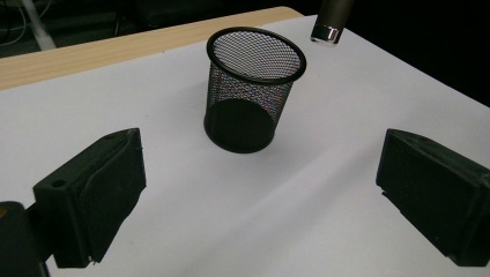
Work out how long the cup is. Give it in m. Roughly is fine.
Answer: about 0.13 meters
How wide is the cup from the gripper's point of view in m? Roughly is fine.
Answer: about 0.08 meters
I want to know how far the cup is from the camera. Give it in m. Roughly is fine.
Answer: about 0.27 meters
